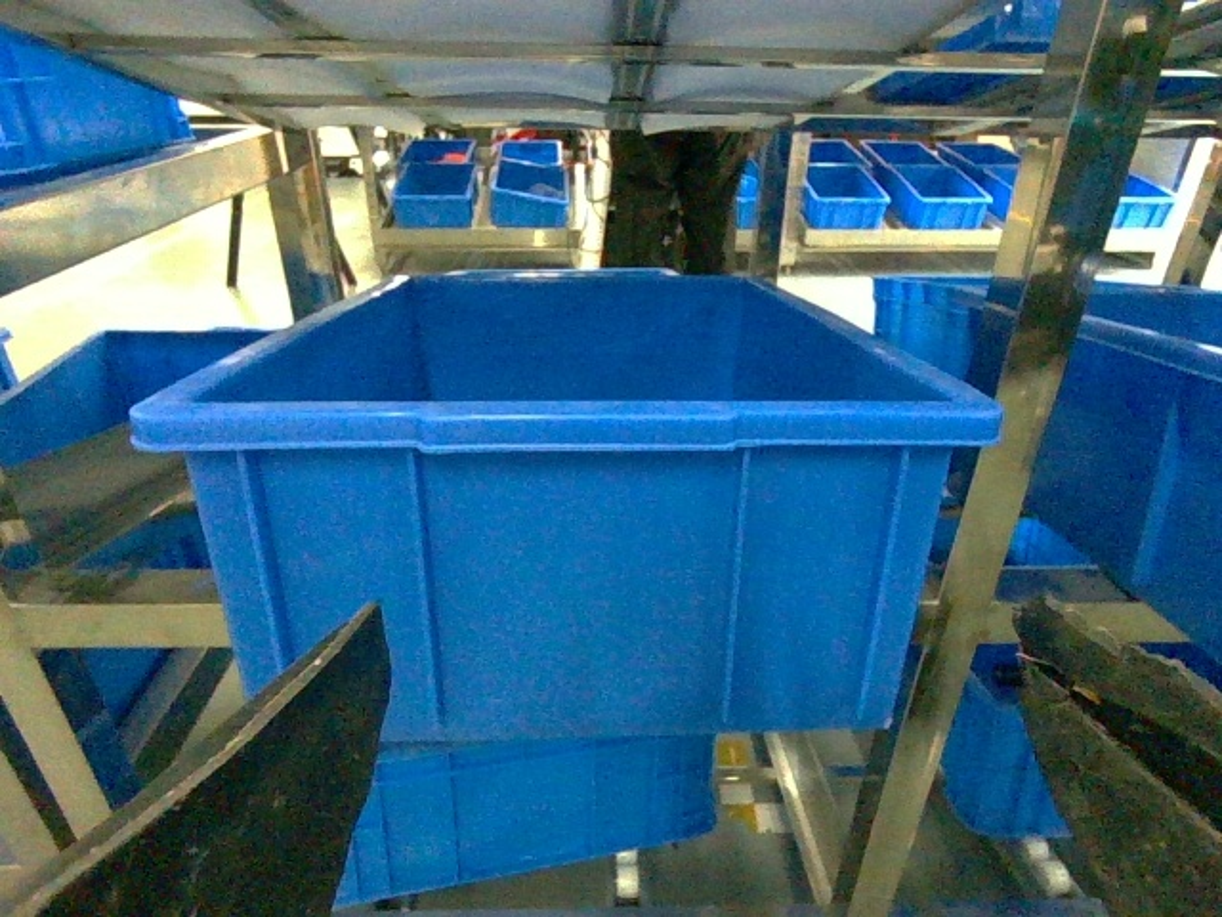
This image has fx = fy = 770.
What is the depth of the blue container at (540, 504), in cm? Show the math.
True span ~ 30.4 cm
Edges: (202, 515), (941, 493)
Span in pixels = sqrt((941 - 202)**2 + (515 - 493)**2) = 739 px
Depth = focal length * true span / span in pixels = 770 * 30.4 / 739 = 31.7 cm
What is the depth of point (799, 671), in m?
0.36
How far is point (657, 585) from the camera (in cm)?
33.4
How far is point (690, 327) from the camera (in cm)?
75.1
